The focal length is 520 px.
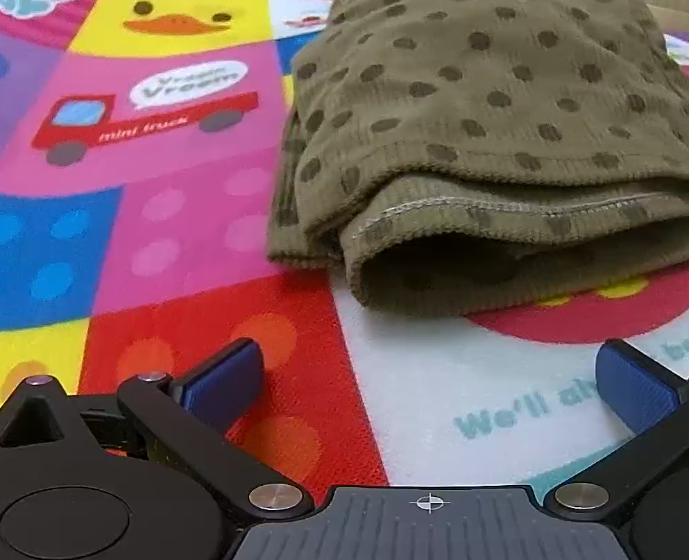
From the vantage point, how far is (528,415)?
0.137 metres

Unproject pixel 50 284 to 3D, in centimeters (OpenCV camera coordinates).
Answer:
(-12.8, 0.5, 19.9)

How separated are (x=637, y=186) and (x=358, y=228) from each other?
10.1 cm

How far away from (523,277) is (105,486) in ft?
0.470

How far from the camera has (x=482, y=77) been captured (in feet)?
0.618

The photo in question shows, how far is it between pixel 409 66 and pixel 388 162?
5.8cm

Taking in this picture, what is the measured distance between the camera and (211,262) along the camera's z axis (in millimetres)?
200

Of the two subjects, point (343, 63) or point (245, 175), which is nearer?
point (343, 63)

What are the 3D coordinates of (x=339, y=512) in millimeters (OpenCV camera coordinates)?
(-2, 30, 63)

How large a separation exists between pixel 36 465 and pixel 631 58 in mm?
271

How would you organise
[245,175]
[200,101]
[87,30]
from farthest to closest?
[87,30], [200,101], [245,175]

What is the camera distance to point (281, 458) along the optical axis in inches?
5.40

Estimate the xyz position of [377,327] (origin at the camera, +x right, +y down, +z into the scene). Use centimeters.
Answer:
(1.1, 1.5, 16.8)

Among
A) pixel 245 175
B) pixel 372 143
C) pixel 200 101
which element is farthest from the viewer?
pixel 200 101

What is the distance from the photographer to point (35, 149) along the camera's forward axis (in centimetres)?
27.3

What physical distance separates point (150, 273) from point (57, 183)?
0.358ft

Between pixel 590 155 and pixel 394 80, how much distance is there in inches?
3.08

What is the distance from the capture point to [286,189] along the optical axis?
19.0 centimetres

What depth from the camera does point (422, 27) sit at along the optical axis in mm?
200

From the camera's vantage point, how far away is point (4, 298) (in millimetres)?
193

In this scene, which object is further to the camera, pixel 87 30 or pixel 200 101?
pixel 87 30

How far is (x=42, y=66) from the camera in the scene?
332 millimetres
